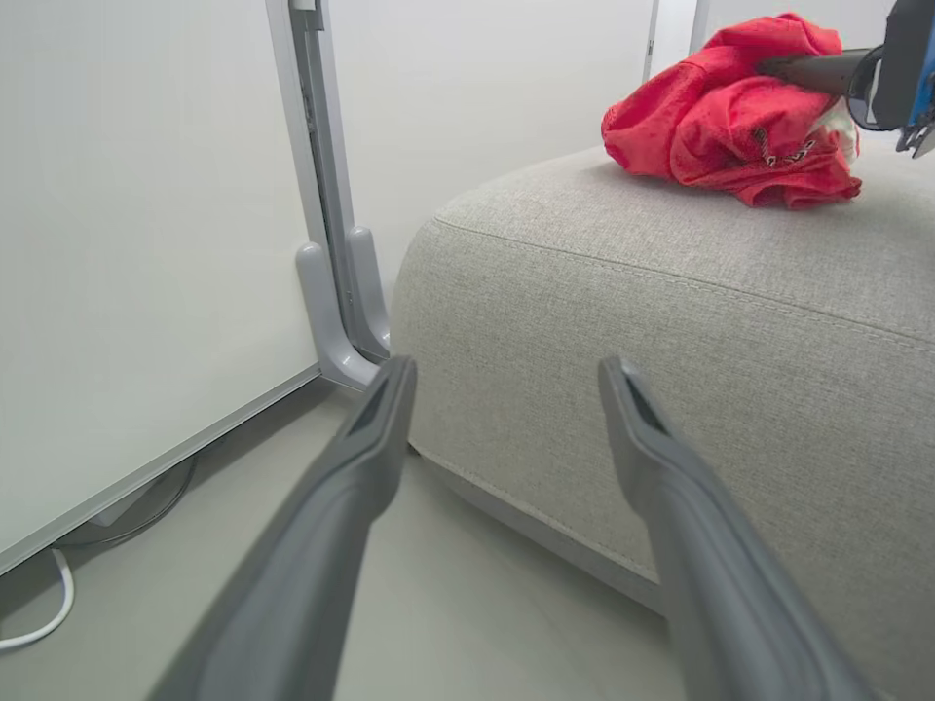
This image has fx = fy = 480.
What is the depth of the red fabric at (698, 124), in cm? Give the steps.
True size ≈ 15.1 cm
Opposite edges: (603, 138), (833, 105)
Size in the image = √((833 - 603)² + (138 - 105)²) = 232 px
Distance = focal length × true size / size in the image = 480 × 15.1 / 232 = 31.2 cm
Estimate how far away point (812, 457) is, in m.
0.25
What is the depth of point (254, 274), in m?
0.54
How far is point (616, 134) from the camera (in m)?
0.36
